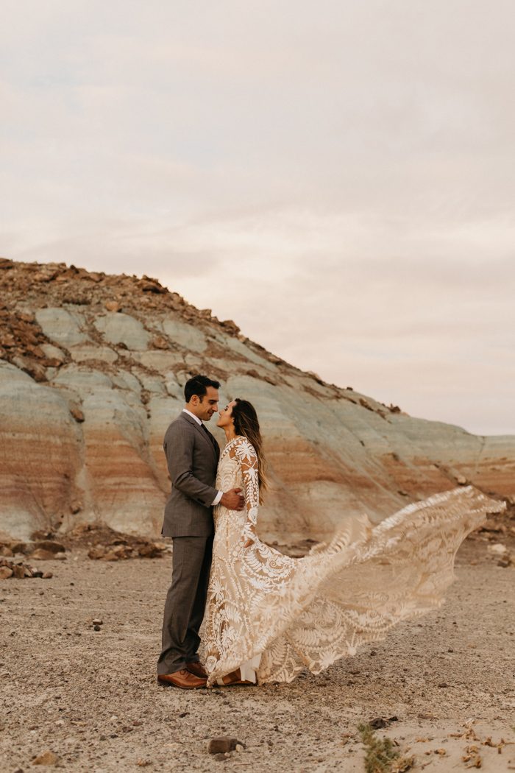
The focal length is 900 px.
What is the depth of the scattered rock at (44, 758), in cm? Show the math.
Edge pixels: (32, 759), (59, 759)
Real size: about 16.3 cm
Size in pixels = 59 - 32 = 27 px
Distance from the camera = focal length * real size / size in pixels = 900 * 16.3 / 27 = 543.3 cm
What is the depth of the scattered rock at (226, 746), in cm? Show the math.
Edge pixels: (208, 747), (244, 744)
Real size: about 23.0 cm
Size in pixels = sqrt((244 - 208)^2 + (747 - 744)^2) = 36 px
Distance from the camera = focal length * real size / size in pixels = 900 * 23.0 / 36 = 575.0 cm
